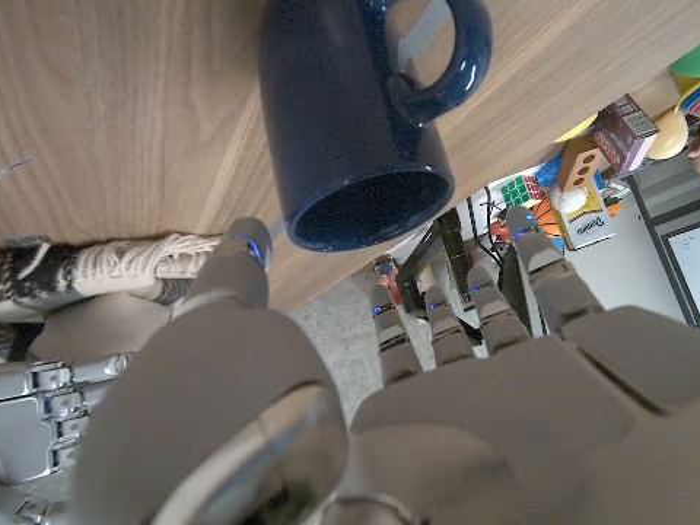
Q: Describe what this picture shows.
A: A grey robotic hand reaches toward a dark blue mug by a wooden surface, with a pile of colourful objects in the background.
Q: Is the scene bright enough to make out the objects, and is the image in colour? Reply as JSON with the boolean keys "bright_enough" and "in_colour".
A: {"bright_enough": true, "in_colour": true}
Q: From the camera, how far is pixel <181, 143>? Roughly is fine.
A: 238 millimeters
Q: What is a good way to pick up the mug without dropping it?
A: Grip it firmly around the body or by the handle, and don't squeeze too hard in case it is breakable.
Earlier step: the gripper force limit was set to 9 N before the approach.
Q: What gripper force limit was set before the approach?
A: It was set to 9 N.
